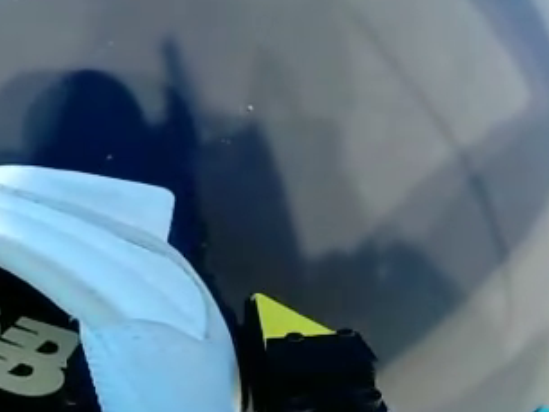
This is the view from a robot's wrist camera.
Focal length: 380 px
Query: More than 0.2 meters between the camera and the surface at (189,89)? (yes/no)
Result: no
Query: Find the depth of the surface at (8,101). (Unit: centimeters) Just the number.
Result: 12.2
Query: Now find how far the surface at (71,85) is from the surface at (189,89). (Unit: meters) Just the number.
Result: 0.051
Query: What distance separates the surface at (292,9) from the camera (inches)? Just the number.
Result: 6.6
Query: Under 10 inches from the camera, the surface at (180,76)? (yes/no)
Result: yes
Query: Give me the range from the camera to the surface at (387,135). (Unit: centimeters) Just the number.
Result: 19.7
